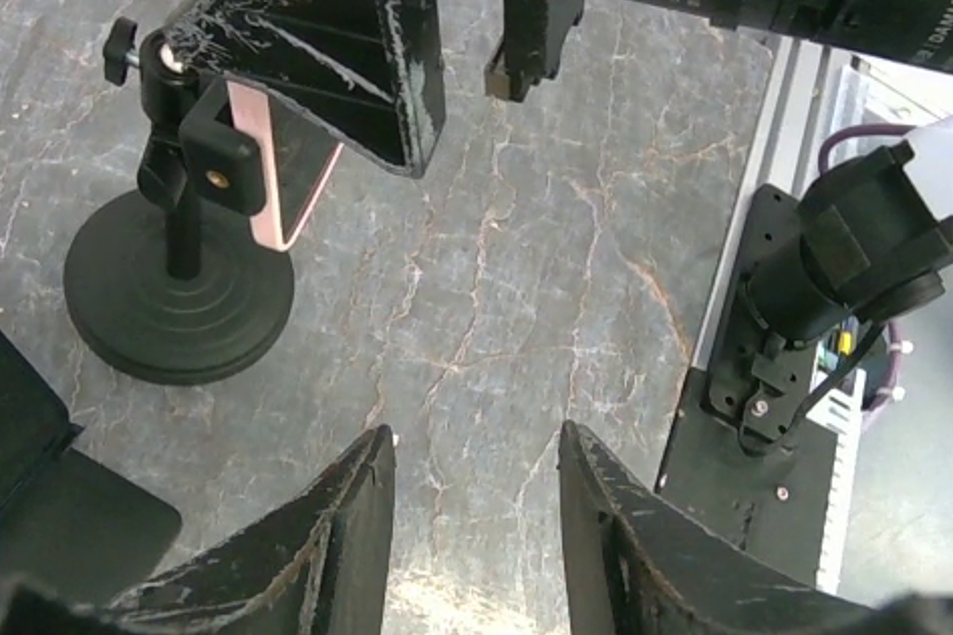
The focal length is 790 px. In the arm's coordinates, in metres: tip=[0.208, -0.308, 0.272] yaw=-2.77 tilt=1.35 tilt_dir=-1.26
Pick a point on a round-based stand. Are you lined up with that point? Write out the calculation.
Round-based stand: pixel (162, 329)
Going straight down, the gripper lands at: (321, 617)
Offset right in the image ≈ -0.092 m
Offset up in the image ≈ 0.127 m
Image right, in the arm's axes = (cos(yaw), sin(yaw)) = (cos(-2.77), sin(-2.77)) = (-0.932, -0.363)
Image up, in the arm's axes = (-sin(yaw), cos(yaw)) = (0.363, -0.932)
Move = offset right * image right + offset up * image up = -0.092 * (-0.932, -0.363) + 0.127 * (0.363, -0.932) = (0.132, -0.085) m
Goal = tip + move = (0.208, -0.308) + (0.132, -0.085) = (0.340, -0.393) m
Distance to move = sqrt(0.132^2 + (-0.085)^2) = 0.157 m
Lined up (within 0.02 m)? 0.157 >= 0.02, so no
